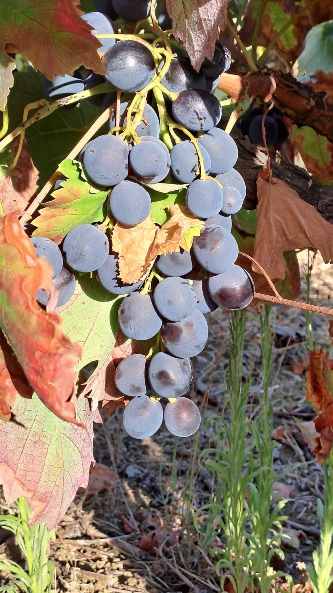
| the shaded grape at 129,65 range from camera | 25.4 cm |
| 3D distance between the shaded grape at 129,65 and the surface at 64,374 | 10.0 cm |
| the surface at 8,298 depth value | 22.7 cm |
